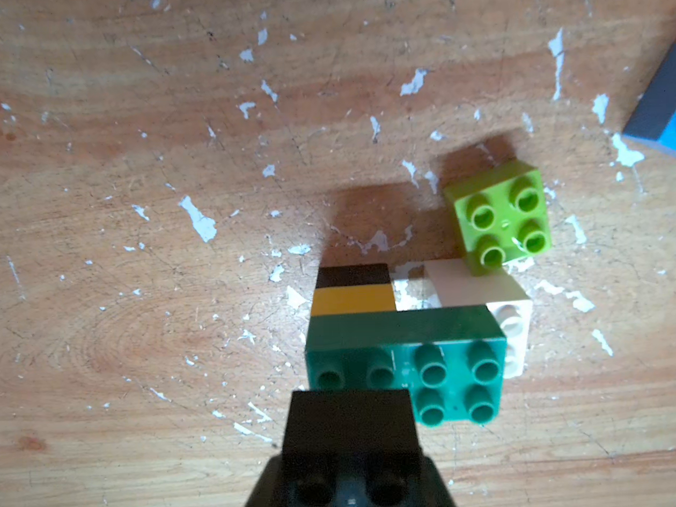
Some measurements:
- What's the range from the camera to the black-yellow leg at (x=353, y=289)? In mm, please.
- 145 millimeters
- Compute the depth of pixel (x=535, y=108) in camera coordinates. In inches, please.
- 6 inches
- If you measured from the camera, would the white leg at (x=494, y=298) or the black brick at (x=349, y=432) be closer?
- the black brick
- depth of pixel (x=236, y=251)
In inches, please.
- 6 inches
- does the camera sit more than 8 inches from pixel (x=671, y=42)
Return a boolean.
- false
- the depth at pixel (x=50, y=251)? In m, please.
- 0.17 meters
